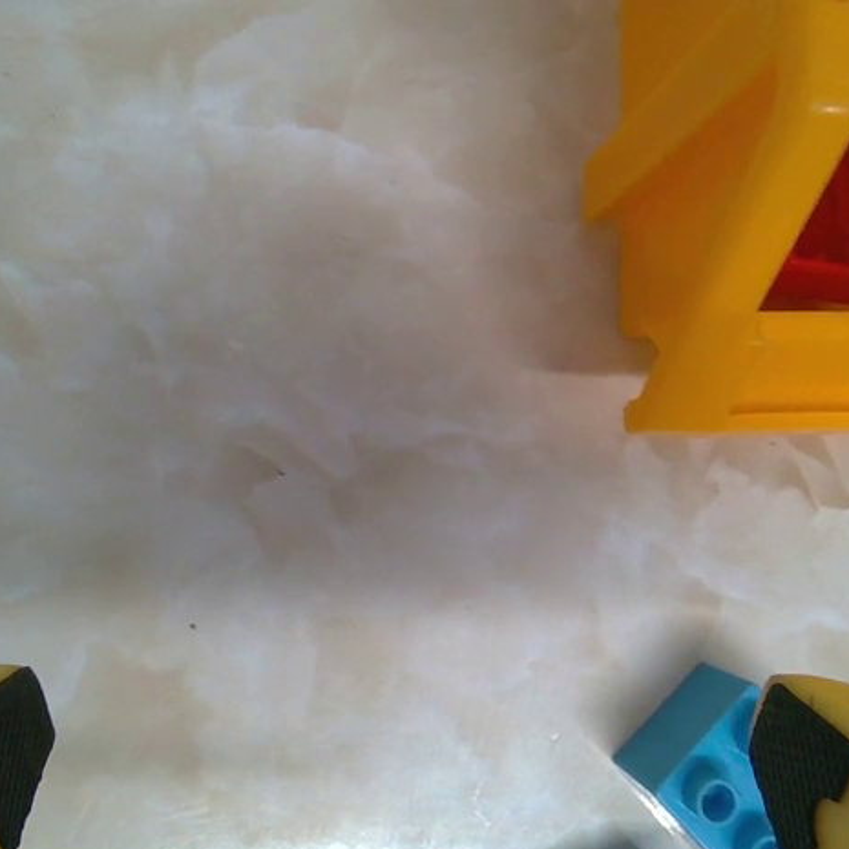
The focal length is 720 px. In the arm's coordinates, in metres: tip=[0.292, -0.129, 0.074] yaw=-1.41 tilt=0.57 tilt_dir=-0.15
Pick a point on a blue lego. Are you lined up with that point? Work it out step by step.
Blue lego: pixel (685, 756)
Going straight down, the gripper lands at: (341, 628)
Offset right in the image: about 0.068 m
Offset up in the image: about -0.024 m
Image right, in the arm's axes = (cos(yaw), sin(yaw)) = (cos(-1.41), sin(-1.41)) = (0.160, -0.987)
Image up, in the arm's axes = (-sin(yaw), cos(yaw)) = (0.987, 0.160)
Move = offset right * image right + offset up * image up = 0.068 * (0.160, -0.987) + (-0.024) * (0.987, 0.160) = (-0.013, -0.071) m
New position = tip + move = (0.292, -0.129) + (-0.013, -0.071) = (0.279, -0.200) m
Length of the move = sqrt((-0.013)^2 + (-0.071)^2) = 0.072 m
Lined up (within 0.02 m)? 0.072 >= 0.02, so no
